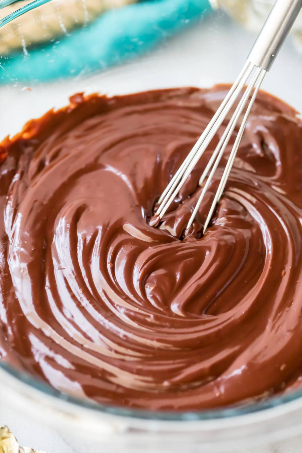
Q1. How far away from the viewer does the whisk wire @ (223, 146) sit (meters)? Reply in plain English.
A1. Somewhere near 0.322 m.

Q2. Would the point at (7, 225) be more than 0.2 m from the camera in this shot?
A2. yes

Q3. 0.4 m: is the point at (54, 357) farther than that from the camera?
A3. no

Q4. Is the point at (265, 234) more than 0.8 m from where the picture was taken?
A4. no

